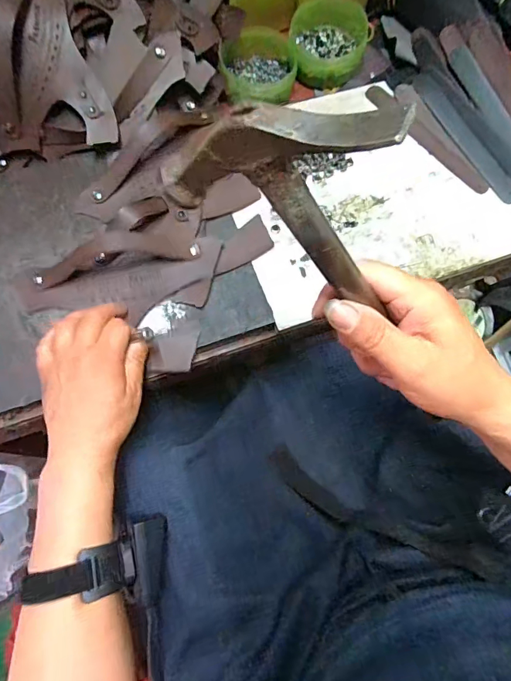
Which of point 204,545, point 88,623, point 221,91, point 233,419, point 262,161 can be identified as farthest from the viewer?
point 221,91

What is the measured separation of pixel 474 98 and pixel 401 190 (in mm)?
149

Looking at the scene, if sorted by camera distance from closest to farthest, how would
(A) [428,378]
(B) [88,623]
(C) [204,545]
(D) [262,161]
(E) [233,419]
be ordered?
(D) [262,161] → (A) [428,378] → (B) [88,623] → (C) [204,545] → (E) [233,419]

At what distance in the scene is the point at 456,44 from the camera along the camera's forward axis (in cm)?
53.1

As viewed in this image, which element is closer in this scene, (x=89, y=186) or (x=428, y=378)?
(x=428, y=378)

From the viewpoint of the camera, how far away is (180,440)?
0.434 m

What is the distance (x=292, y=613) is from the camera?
39.1 cm

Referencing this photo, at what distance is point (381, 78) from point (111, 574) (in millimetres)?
657

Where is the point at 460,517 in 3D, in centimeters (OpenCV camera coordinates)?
(20.0, 17.3, 41.0)

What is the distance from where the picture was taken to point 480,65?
1.693 ft

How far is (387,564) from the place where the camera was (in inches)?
16.20

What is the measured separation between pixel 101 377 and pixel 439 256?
39.5cm

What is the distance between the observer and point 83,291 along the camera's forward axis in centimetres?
44.6

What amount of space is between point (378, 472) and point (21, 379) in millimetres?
394

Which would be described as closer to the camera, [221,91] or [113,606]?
[113,606]

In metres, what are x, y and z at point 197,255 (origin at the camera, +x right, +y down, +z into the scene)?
(-0.064, -0.092, 0.459)

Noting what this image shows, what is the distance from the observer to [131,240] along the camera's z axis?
0.453m

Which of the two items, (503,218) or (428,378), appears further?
(503,218)

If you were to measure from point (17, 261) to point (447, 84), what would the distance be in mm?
565

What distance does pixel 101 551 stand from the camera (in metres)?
0.323

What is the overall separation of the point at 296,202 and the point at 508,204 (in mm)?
439

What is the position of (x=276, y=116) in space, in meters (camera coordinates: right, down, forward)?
(0.009, -0.094, 0.176)

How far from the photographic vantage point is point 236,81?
0.546 meters
